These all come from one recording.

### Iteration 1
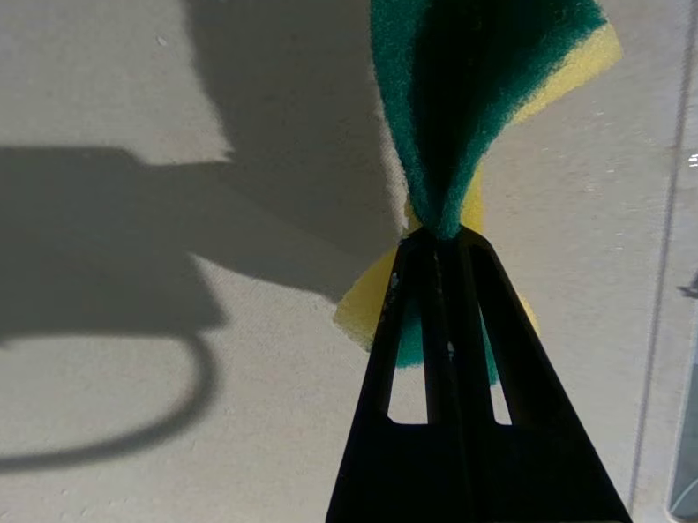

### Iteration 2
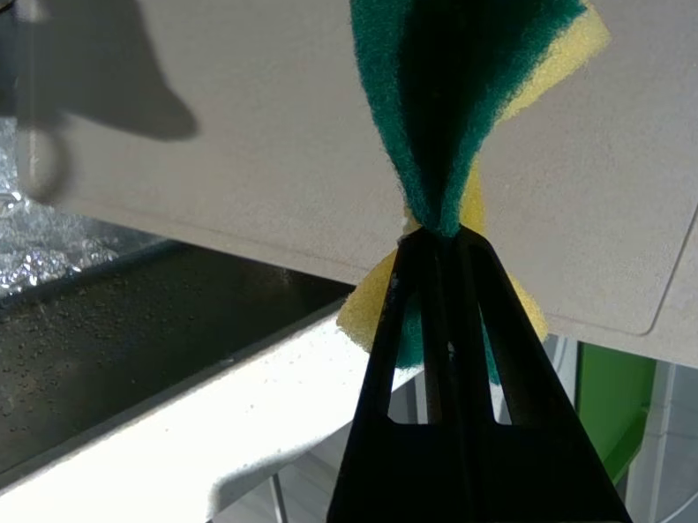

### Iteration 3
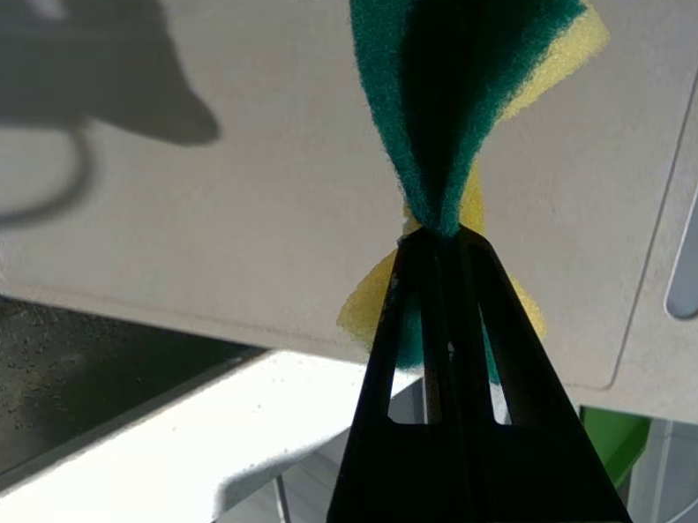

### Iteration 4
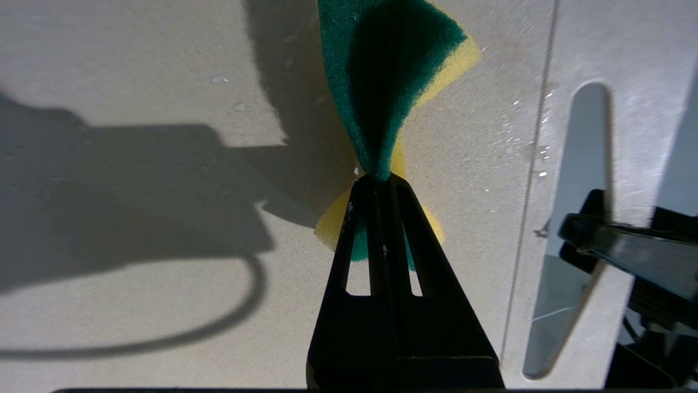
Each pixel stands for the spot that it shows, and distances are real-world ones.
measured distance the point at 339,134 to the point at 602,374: 20 centimeters
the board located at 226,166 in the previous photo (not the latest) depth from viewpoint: 26 centimeters
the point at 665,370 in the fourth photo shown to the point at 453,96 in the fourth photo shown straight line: 19 centimeters
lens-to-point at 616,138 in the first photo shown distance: 17 centimeters
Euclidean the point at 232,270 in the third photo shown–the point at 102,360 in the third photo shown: 18 centimeters
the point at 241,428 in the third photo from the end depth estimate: 39 centimeters
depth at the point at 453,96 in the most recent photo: 16 centimeters
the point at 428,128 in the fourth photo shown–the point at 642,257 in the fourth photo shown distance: 11 centimeters
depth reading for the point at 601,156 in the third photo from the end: 22 centimeters
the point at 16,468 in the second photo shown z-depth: 31 centimeters
